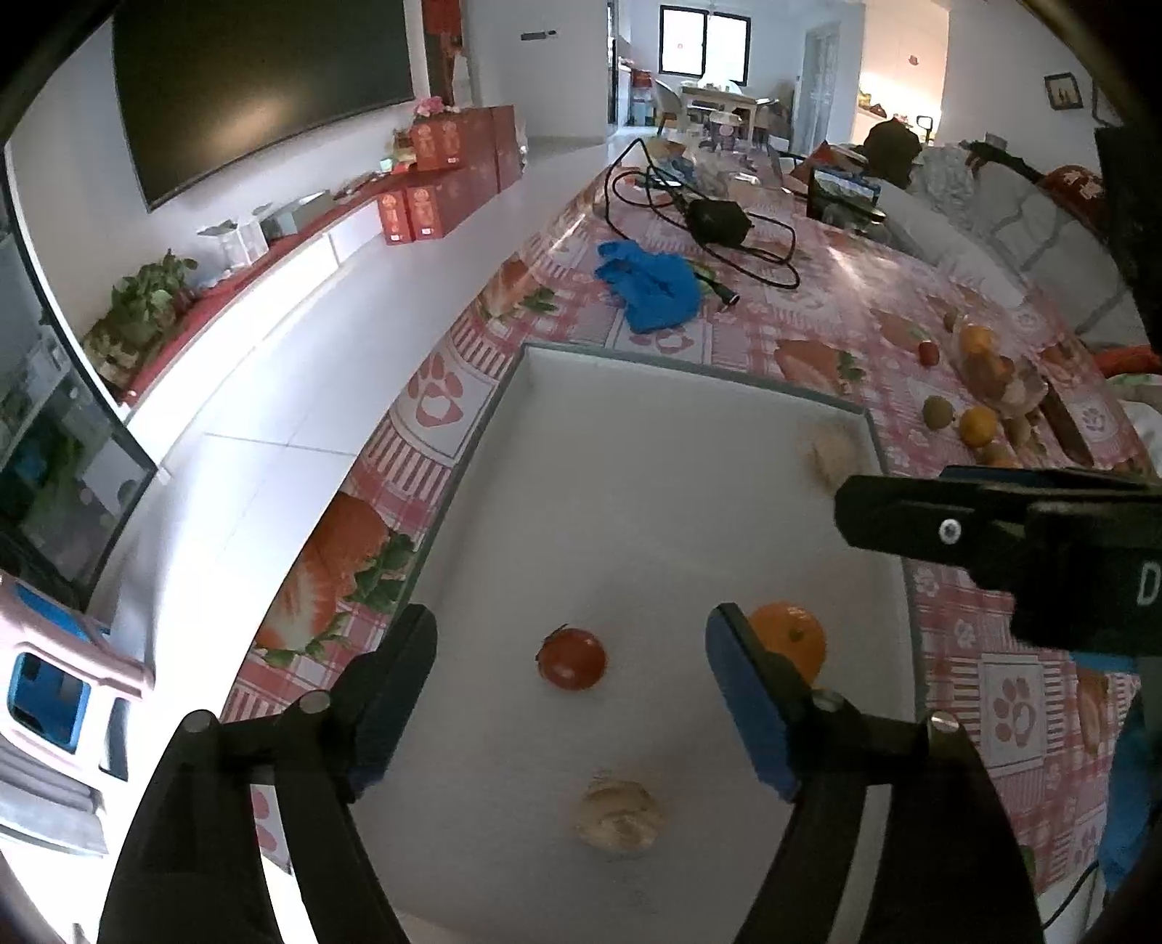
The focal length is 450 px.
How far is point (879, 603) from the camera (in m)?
0.171
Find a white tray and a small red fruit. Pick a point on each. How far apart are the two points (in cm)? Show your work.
White tray: at (623, 496), depth ≈ 21.6 cm
Small red fruit: at (571, 660), depth ≈ 15.2 cm
Gap in the image plane ≈ 6.4 cm
Depth gap = 21.6 − 15.2 = 6.4 cm
Total distance = √(gap in the image plane² + depth gap²) = √(6.4² + 6.4²) = 9.1 cm
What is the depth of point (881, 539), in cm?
8.3
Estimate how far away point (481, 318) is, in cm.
27.7
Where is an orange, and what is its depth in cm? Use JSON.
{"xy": [784, 627], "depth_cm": 14.6}
